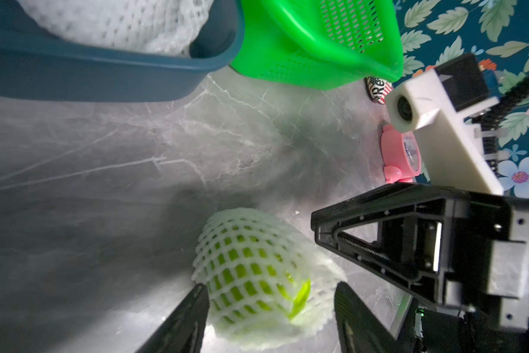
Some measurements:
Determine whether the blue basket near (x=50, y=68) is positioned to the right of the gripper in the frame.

No.

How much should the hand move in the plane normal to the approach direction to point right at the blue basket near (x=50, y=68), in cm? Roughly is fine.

Move 9 cm left and 9 cm up.

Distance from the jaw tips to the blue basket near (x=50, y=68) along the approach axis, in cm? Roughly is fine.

Looks like 3 cm.

